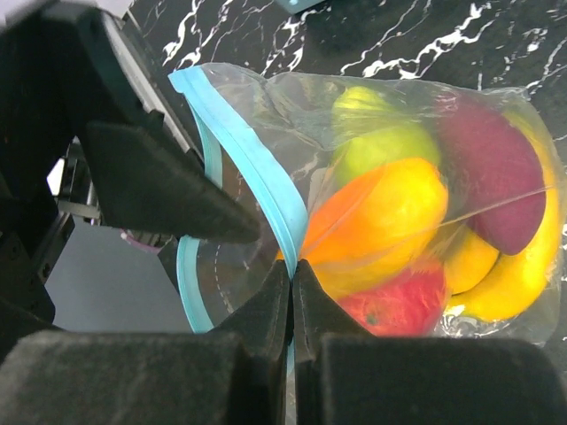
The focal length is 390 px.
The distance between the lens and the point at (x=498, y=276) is 24.9 cm.
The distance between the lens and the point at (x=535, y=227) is 24.7 cm.
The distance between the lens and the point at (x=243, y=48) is 44.6 cm.
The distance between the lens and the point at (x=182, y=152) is 17.2 cm.
